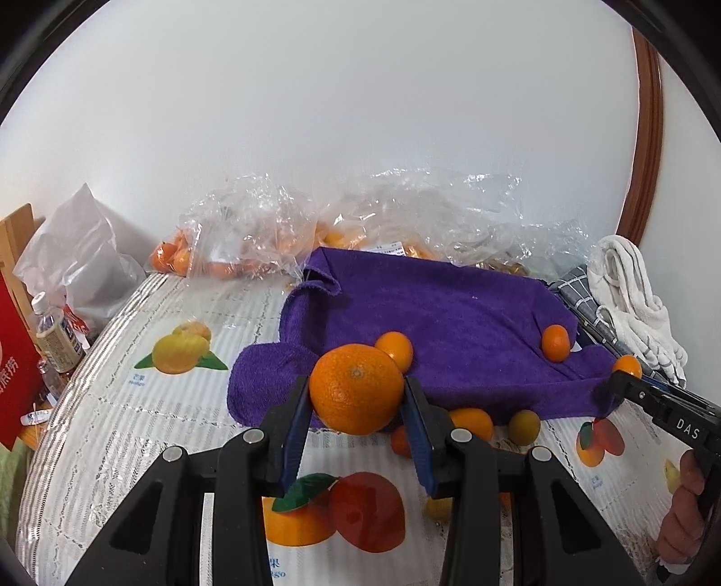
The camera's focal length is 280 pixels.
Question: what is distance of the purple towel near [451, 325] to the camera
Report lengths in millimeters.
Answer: Its depth is about 282 mm.

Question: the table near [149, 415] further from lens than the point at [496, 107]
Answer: No.

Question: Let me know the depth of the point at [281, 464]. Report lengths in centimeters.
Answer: About 6.6 cm.

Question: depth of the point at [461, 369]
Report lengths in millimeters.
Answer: I'd estimate 229 mm.

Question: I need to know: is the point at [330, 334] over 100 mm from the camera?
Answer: Yes.

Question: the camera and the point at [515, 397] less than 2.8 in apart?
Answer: No.

